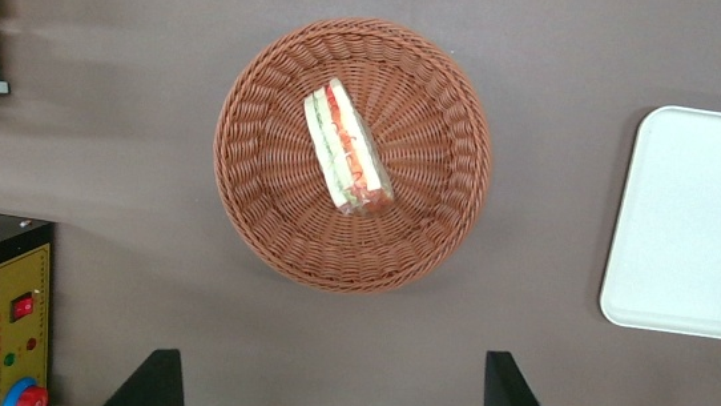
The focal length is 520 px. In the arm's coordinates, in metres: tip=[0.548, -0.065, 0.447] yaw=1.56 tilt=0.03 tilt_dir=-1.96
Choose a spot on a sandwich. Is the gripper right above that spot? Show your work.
Sandwich: pixel (359, 187)
Where the gripper would land: (371, 196)
Gap right in the image ≈ -0.011 m
Gap up in the image ≈ 0.009 m
Image right, in the arm's axes = (cos(yaw), sin(yaw)) = (cos(1.56), sin(1.56)) = (0.011, 1.000)
Image up, in the arm's axes = (-sin(yaw), cos(yaw)) = (-1.000, 0.011)
Move = gap right * image right + gap up * image up = -0.011 * (0.011, 1.000) + 0.009 * (-1.000, 0.011) = (-0.009, -0.011) m
Goal = tip + move = (0.548, -0.065) + (-0.009, -0.011) = (0.539, -0.076) m
Distance to move = sqrt((-0.009)^2 + (-0.011)^2) = 0.014 m
Lined up (within 0.02 m)? 0.014 < 0.02, so yes
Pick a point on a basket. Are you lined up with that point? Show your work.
Basket: pixel (418, 105)
Where the gripper would land: (371, 196)
Gap right in the image ≈ 0.049 m
Gap up in the image ≈ 0.084 m
Image right, in the arm's axes = (cos(yaw), sin(yaw)) = (cos(1.56), sin(1.56)) = (0.011, 1.000)
Image up, in the arm's axes = (-sin(yaw), cos(yaw)) = (-1.000, 0.011)
Move = gap right * image right + gap up * image up = 0.049 * (0.011, 1.000) + 0.084 * (-1.000, 0.011) = (-0.083, 0.050) m
Goal = tip + move = (0.548, -0.065) + (-0.083, 0.050) = (0.465, -0.015) m
Distance to move = sqrt((-0.083)^2 + 0.050^2) = 0.097 m
Lined up (within 0.02 m)? 0.097 >= 0.02, so no
